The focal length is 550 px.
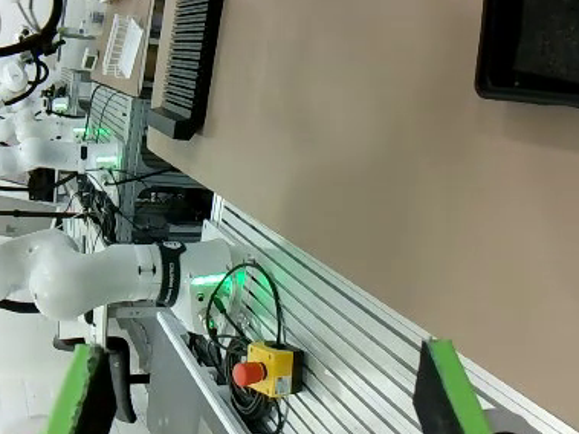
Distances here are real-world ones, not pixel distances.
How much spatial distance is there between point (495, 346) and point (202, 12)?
2.264 ft

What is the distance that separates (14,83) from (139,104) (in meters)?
0.529

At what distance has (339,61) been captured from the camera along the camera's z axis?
54.7cm

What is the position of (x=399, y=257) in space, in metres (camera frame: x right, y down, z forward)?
(0.094, 0.035, 0.461)

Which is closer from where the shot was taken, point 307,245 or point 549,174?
point 549,174

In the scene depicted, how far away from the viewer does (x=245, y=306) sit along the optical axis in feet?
3.361

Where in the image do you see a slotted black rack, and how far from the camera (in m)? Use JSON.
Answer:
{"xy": [196, 2], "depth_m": 0.863}

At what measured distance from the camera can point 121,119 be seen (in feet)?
6.898

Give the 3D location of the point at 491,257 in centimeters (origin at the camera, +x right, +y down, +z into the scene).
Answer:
(14.4, 2.9, 37.4)

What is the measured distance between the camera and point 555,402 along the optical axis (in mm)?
316

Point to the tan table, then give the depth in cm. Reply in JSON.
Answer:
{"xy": [397, 124], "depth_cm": 46.8}

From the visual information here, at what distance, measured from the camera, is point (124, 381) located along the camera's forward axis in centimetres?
277.4

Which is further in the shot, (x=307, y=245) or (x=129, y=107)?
(x=129, y=107)

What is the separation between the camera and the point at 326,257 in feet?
1.830

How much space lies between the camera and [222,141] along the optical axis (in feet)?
2.616

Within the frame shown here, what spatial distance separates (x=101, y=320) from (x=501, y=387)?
196.1 cm

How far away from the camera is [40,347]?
4.274 m

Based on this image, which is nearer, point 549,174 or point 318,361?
point 549,174

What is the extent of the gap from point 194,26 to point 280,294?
474 millimetres
